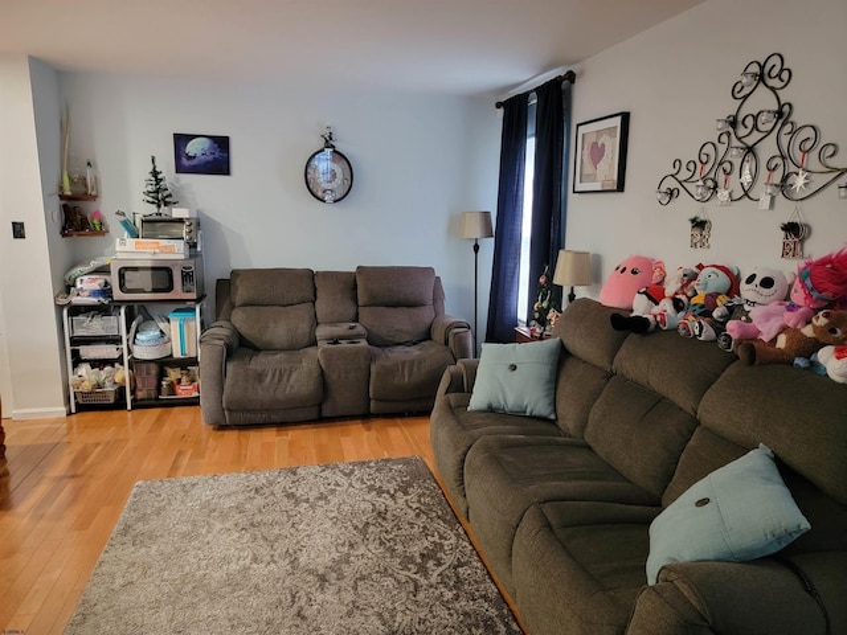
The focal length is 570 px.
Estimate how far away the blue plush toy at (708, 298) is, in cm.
242.2
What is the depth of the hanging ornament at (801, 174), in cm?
213.7
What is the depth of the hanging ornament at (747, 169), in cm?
239.8
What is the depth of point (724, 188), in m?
2.51
